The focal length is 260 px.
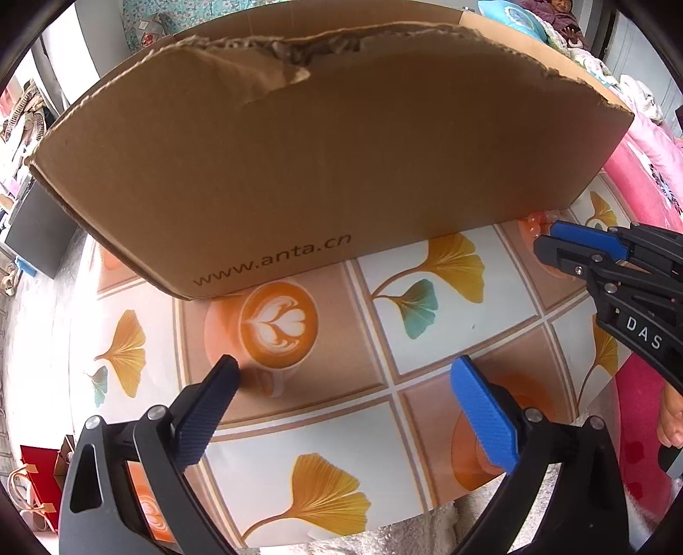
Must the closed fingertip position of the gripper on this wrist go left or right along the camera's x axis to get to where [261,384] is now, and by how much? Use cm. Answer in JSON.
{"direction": "left", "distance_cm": 3.7}

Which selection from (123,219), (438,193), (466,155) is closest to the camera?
(123,219)

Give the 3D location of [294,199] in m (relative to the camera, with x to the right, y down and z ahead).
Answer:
(-0.016, -0.029, 0.083)

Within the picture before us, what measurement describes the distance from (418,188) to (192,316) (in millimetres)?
126

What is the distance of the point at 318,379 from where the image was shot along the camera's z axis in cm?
11.2

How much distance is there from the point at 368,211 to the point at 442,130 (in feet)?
0.144

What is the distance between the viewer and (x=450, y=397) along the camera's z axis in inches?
4.20

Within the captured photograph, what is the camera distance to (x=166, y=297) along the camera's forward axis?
128 mm

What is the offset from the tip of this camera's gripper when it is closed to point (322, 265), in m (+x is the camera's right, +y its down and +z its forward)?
(-0.010, -0.046, 0.003)

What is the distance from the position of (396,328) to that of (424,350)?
1.7cm

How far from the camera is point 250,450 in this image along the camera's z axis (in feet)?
0.320

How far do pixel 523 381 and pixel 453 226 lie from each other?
93 millimetres

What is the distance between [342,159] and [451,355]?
9.8 centimetres

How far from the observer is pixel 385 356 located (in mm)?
116

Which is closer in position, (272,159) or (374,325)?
(272,159)

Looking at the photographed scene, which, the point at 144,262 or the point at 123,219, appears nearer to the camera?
the point at 123,219

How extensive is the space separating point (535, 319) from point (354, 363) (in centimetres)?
10.7

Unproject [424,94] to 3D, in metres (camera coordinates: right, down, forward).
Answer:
(0.022, -0.053, 0.055)

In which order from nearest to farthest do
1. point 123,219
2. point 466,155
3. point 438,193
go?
point 123,219 → point 466,155 → point 438,193

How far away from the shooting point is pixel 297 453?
9.8 cm

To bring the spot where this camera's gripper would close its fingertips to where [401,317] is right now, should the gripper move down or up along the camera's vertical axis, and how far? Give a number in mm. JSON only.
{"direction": "up", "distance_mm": 21}

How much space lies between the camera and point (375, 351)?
0.117 meters

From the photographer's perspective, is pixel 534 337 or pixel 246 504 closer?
pixel 246 504

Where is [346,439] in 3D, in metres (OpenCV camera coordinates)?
(0.002, 0.066, 0.101)

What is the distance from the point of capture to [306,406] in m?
0.107

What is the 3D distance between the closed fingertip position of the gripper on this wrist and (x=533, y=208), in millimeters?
158

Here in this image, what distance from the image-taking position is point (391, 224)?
0.116 metres
